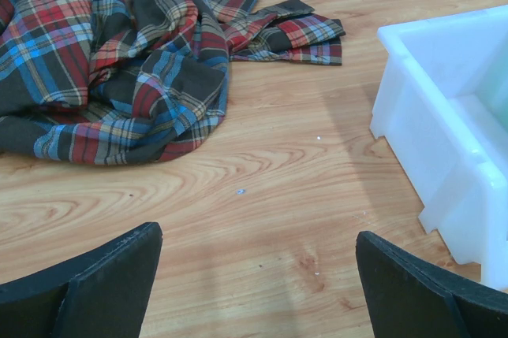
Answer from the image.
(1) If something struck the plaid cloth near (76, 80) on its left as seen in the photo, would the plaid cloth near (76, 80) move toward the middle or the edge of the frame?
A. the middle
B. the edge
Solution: A.
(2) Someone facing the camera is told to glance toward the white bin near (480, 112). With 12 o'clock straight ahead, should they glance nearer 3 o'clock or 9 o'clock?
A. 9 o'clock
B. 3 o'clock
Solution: A.
